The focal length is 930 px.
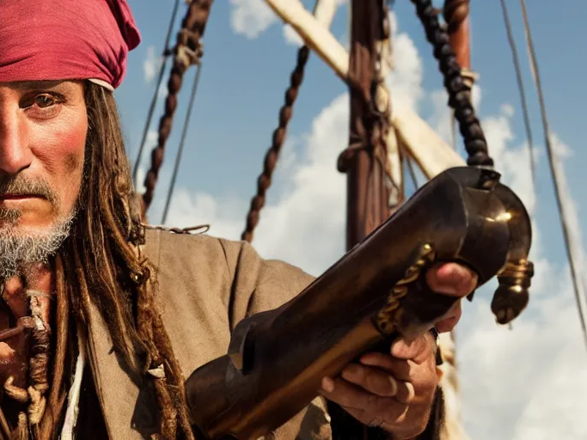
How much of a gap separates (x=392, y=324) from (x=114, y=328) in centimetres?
92

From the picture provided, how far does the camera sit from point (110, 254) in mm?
2460

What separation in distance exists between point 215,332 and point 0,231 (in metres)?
0.60

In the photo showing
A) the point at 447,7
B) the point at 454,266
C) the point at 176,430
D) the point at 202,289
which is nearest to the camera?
the point at 454,266

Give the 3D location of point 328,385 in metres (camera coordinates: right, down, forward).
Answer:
(0.07, 0.32, 1.83)

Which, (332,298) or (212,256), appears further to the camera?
(212,256)

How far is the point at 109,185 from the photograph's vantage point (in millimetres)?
2561

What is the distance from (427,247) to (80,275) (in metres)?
1.17

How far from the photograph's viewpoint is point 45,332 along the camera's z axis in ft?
7.73

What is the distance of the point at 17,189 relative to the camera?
228cm

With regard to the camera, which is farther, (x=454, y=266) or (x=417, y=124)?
(x=417, y=124)

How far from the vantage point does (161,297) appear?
249cm

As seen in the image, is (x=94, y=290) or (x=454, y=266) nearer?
(x=454, y=266)

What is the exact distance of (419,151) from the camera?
802cm

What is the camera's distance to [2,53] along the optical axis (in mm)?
2327

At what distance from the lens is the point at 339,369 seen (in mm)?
1814

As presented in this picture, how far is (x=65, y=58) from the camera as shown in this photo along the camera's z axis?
241cm

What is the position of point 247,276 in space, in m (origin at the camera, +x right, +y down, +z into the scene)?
(-0.13, 0.16, 2.58)

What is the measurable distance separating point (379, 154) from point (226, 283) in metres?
3.68

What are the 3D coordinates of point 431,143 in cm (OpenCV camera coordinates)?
(120, -67, 810)

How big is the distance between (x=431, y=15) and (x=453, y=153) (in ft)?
10.2

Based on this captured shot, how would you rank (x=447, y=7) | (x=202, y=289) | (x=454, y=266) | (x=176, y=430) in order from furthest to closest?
(x=447, y=7) > (x=202, y=289) > (x=176, y=430) > (x=454, y=266)

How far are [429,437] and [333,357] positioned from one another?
1.51 feet
